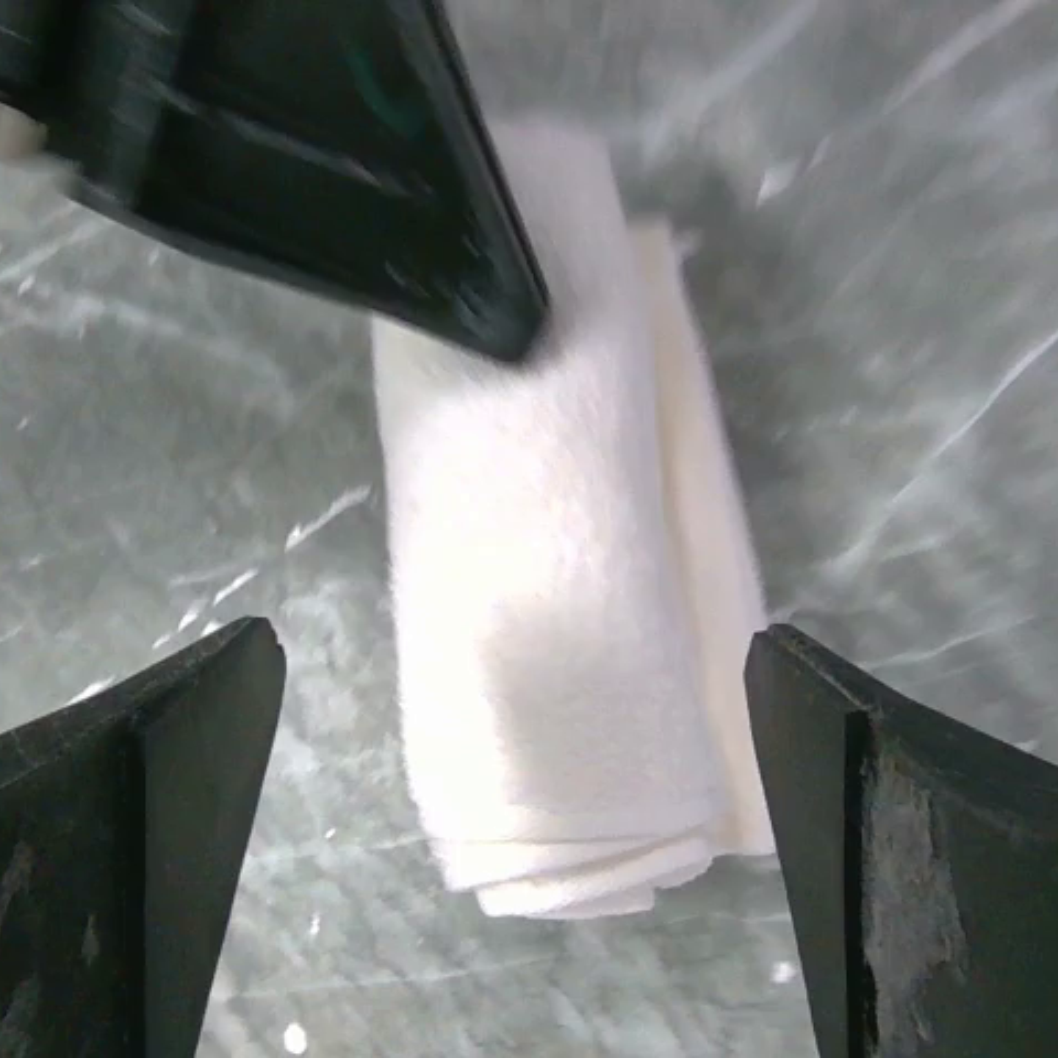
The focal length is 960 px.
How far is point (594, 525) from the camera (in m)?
0.189
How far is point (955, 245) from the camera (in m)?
0.232
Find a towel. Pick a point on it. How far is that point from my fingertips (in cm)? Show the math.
Where the fingertips would meet: at (511, 645), depth ≈ 14.9 cm
Towel: at (580, 607), depth ≈ 18.4 cm
Forward = object depth - fingertip depth = 18.4 - 14.9 = 3.5 cm
Right of the fingertips ≈ 1.2 cm
Down from the fingertips ≈ -0.3 cm
Total distance = √(forward² + right² + down²) = √(3.5² + 1.2² + (-0.3)²) = 3.7 cm
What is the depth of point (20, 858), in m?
0.077
